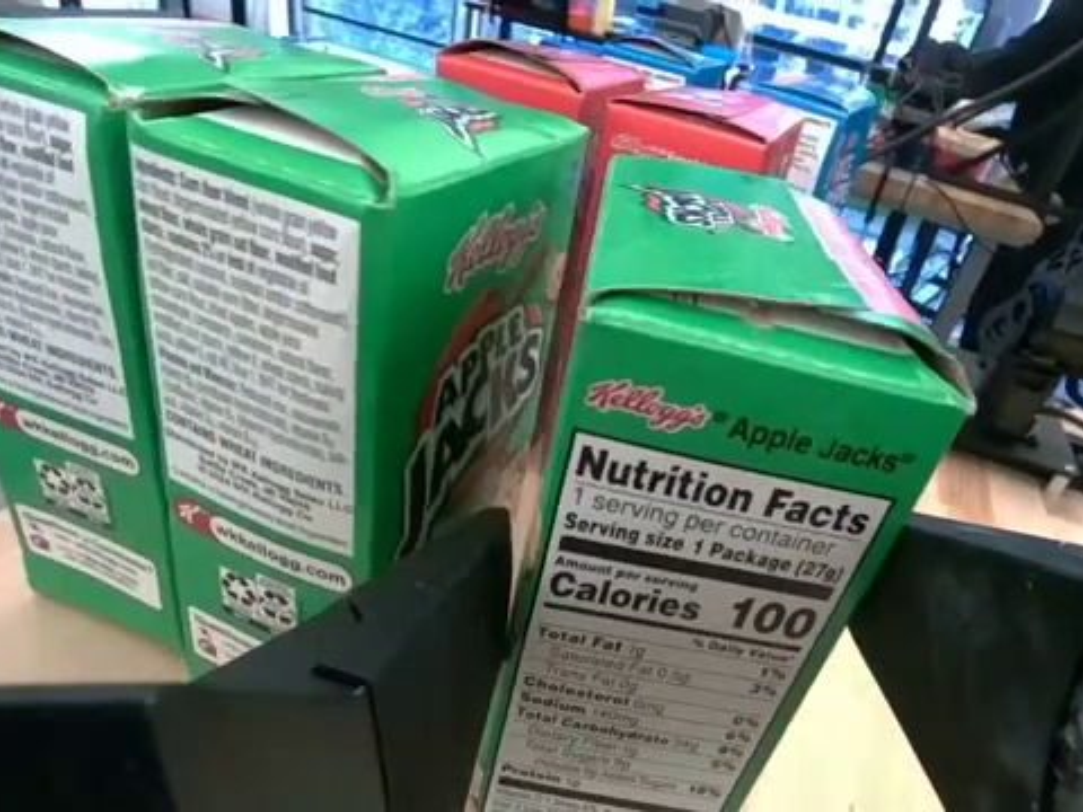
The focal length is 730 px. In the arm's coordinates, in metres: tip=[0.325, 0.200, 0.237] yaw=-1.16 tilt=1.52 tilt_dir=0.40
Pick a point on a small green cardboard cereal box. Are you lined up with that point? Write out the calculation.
Small green cardboard cereal box: at (720, 519)
Where the gripper would land if lowered vertically: (669, 539)
Gap right in the image ≈ -0.001 m
Gap up in the image ≈ -0.025 m, after correcting for the viewing angle (in raw pixels, the point is above the landing spot)
Image right, in the arm's axes = (cos(yaw), sin(yaw)) = (cos(-1.16), sin(-1.16)) = (0.399, -0.917)
Image up, in the arm's axes = (-sin(yaw), cos(yaw)) = (0.917, 0.399)
Move = gap right × image right + gap up × image up = -0.001 × (0.399, -0.917) + (-0.025) × (0.917, 0.399) = (-0.023, -0.009) m
Target = tip + move = (0.325, 0.200) + (-0.023, -0.009) = (0.302, 0.191) m
Length of the move = √((-0.023)² + (-0.009)²) = 0.025 m
Lined up (within 0.02 m)? 0.025 ≥ 0.02, so no
